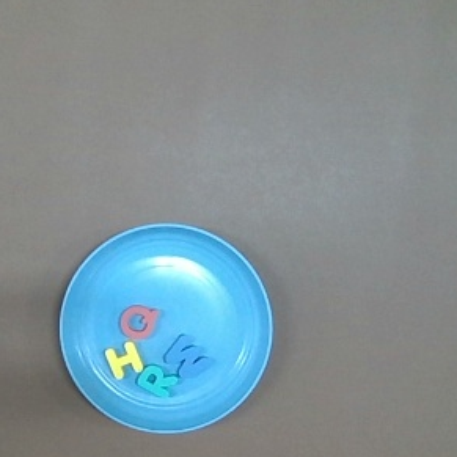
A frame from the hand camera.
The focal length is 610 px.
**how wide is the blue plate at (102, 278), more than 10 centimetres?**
Yes.

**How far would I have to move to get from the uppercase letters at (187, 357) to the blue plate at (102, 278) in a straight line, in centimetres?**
Approx. 11.1 centimetres.

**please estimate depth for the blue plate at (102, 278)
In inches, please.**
Approx. 22.7 inches.

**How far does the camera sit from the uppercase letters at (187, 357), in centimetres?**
Approx. 58.4 centimetres.

